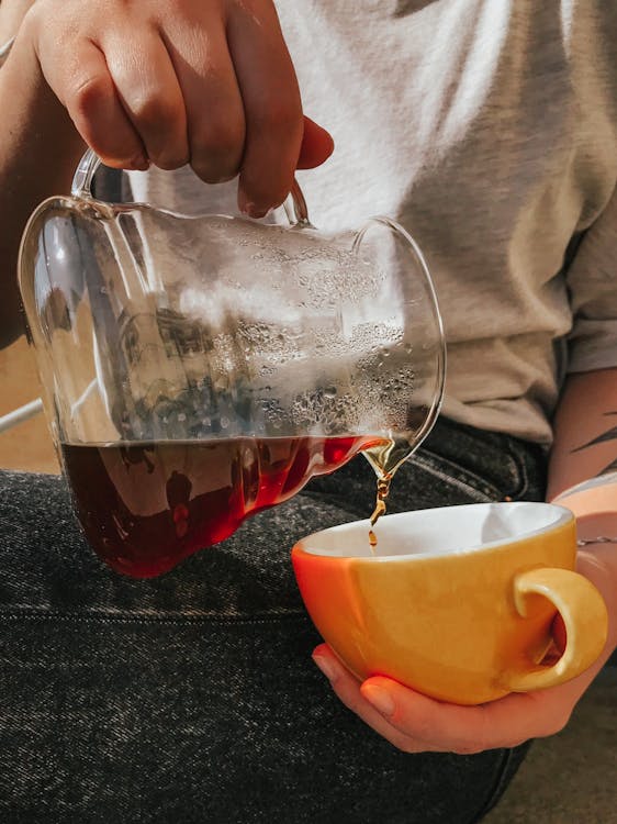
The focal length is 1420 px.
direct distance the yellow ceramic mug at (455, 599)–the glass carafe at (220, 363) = 114 mm.
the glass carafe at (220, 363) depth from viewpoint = 494 mm.
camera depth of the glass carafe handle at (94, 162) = 498 mm.
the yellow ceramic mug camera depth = 474 mm.
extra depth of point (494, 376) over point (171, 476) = 208 mm.
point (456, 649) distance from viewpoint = 481 mm.
